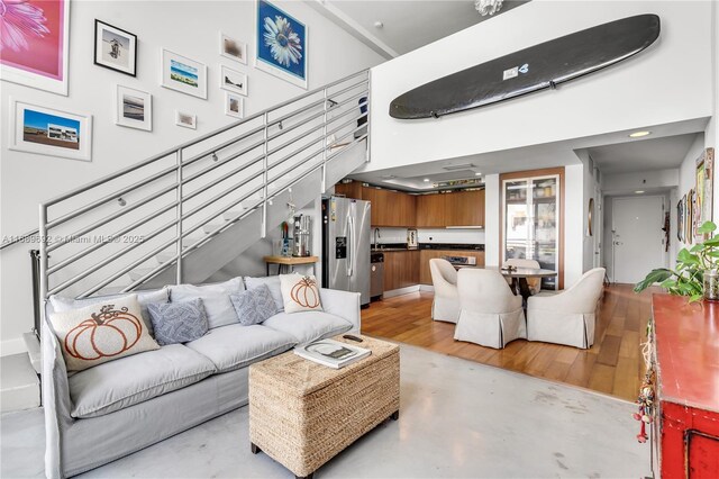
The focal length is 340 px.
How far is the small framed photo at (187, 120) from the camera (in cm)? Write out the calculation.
Endpoints: (175, 118), (196, 123)
Physical size ~ 25.6 cm
Size in the image = sqrt((196 - 175)**2 + (123 - 118)**2) = 22 px
Distance from the camera = focal length * physical size / size in the image = 340 * 25.6 / 22 = 395.6 cm
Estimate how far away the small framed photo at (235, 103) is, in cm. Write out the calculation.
Endpoints: (234, 93), (234, 117)
Physical size ~ 31.5 cm
Size in the image = 117 - 93 = 24 px
Distance from the camera = focal length * physical size / size in the image = 340 * 31.5 / 24 = 446.2 cm
